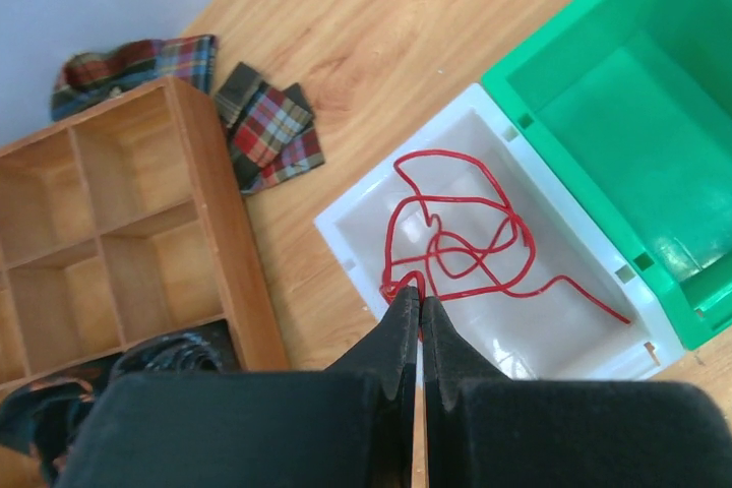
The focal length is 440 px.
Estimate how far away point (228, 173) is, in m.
0.338
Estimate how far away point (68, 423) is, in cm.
30.6
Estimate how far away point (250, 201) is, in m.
0.361
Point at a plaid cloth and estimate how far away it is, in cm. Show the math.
Position in the image: (100, 75)
Endpoints: (54, 88), (214, 58)
Size in the image = √((214 − 54)² + (88 − 58)²) = 163 px
Actual size ≈ 13.1 cm
Depth = focal length × actual size / size in the image = 440 × 13.1 / 163 = 35.4 cm
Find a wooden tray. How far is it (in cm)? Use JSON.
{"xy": [123, 263], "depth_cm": 32.3}
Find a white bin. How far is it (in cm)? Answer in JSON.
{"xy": [549, 338], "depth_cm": 28.6}
